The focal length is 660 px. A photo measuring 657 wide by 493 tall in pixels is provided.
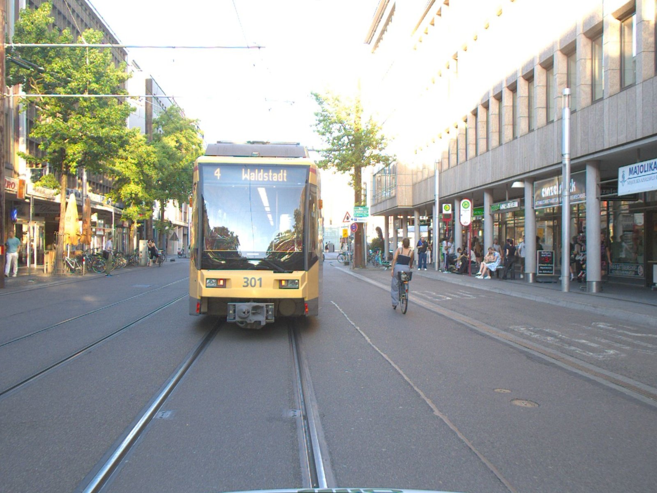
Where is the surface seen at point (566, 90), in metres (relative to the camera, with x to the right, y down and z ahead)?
(7.29, -4.56, 20.44)

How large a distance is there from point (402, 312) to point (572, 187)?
786 centimetres

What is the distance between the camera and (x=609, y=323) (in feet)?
43.5

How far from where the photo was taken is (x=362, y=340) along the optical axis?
1105cm

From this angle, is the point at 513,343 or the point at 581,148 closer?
the point at 513,343

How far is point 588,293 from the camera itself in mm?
19266

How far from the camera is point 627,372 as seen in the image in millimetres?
8677

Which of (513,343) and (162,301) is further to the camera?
(162,301)

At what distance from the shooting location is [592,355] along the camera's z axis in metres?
9.90

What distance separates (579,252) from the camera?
25258mm

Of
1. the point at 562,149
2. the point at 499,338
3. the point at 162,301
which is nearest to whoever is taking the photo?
the point at 499,338

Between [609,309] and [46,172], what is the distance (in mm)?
28643

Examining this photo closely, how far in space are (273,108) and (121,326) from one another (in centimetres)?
1066

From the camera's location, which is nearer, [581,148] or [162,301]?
[162,301]

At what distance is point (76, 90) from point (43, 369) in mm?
20577

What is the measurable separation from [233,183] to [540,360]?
5594 millimetres

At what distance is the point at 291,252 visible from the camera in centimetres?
1108

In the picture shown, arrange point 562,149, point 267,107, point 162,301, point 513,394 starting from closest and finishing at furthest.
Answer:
point 513,394 < point 162,301 < point 562,149 < point 267,107

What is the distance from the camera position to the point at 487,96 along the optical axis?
29614 millimetres

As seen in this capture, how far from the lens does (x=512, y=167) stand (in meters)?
26.3

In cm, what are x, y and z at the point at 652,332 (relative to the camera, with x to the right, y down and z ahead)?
(574, 146, 1189)

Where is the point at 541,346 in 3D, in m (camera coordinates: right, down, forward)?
(3.56, 1.59, 11.14)

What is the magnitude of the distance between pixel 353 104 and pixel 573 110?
74.6ft
